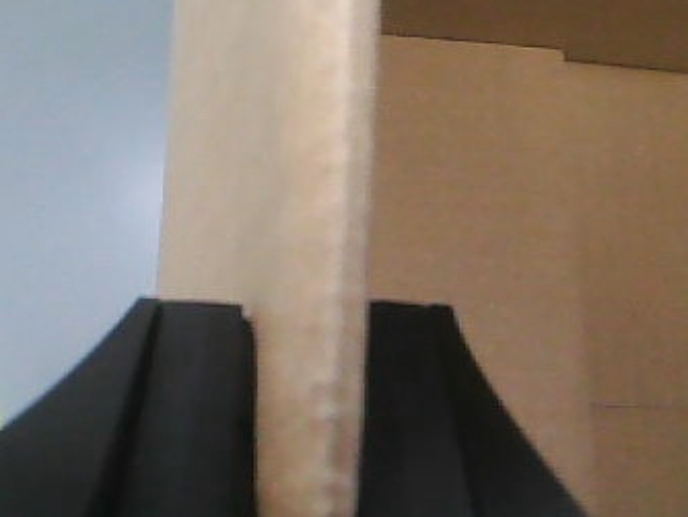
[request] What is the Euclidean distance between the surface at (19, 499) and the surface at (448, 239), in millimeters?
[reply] 278
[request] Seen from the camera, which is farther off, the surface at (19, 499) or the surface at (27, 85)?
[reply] surface at (27, 85)
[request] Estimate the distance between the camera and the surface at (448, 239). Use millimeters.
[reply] 347
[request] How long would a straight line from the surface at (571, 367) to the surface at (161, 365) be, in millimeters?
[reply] 266
